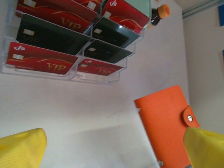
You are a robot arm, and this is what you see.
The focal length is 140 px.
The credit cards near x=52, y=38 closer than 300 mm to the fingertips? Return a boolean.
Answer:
True
